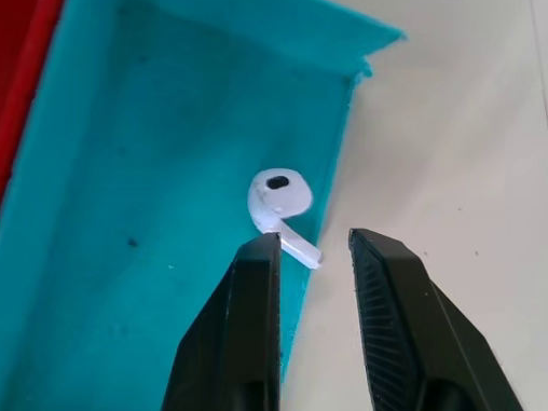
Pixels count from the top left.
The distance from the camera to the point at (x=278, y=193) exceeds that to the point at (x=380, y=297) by 0.083 metres.
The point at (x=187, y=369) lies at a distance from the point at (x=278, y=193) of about 0.099 metres.
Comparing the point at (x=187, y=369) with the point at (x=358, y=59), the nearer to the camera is the point at (x=187, y=369).
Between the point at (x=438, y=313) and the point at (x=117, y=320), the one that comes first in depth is the point at (x=438, y=313).
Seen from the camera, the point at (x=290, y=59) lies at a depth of 0.178 metres.
